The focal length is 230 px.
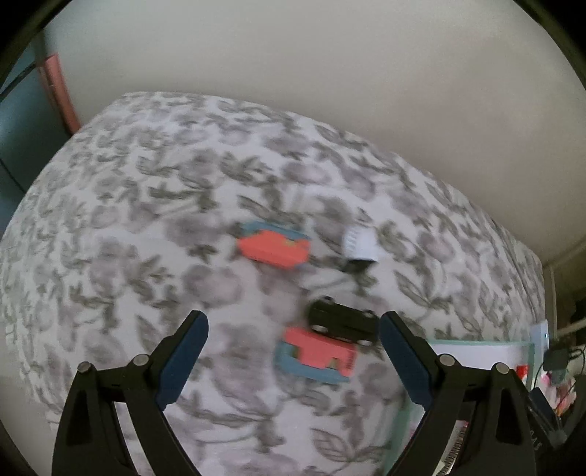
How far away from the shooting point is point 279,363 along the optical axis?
0.179 m

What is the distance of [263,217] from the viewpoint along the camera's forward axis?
249 millimetres

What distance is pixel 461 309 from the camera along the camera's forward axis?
0.229 m

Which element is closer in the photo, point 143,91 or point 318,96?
point 318,96

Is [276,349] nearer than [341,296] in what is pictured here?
Yes

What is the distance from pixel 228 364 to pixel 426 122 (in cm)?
45.6

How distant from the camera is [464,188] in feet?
1.144

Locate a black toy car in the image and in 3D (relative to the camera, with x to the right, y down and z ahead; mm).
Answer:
[344,322], at (47, 64, 193)

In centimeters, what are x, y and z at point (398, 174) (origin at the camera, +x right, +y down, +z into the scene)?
(16.9, -12.3, 31.4)

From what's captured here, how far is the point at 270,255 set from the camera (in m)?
0.221

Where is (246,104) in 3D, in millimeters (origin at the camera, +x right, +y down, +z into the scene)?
(-90, -288, 366)

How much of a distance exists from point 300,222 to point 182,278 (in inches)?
5.64

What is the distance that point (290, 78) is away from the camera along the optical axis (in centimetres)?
32.9

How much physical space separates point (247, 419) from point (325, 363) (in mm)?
94

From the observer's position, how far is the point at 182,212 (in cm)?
25.0

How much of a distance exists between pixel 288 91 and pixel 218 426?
0.516 meters

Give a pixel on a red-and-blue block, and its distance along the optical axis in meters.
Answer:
(317, 357), 0.181 meters

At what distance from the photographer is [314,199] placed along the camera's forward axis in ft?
0.901

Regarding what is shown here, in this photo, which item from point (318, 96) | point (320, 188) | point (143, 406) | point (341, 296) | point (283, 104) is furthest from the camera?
point (283, 104)
